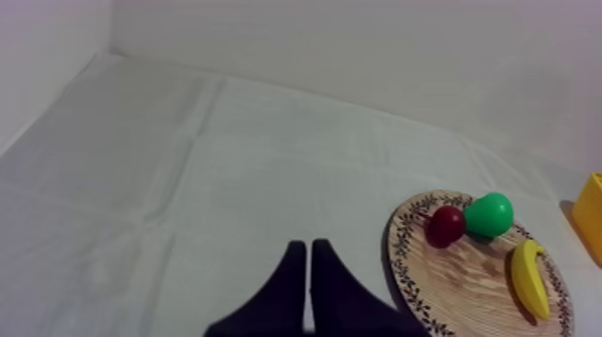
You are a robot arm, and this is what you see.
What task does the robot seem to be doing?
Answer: Possibly picking or placing play food
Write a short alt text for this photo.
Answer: A robot gripper's dark fingers point over a white-covered surface, with a few colorful toy-like items on a round patterned board to the right.
what is distance between the round wooden board at pixel column 458, row 274 and the spot at column 117, row 237
Answer: 38.6 centimeters
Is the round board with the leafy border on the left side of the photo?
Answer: No, the round board is on the right side of the photo.
How far into the scene is the round wooden board at pixel column 458, row 274, counting from the camera?
Answer: 38.0 centimeters
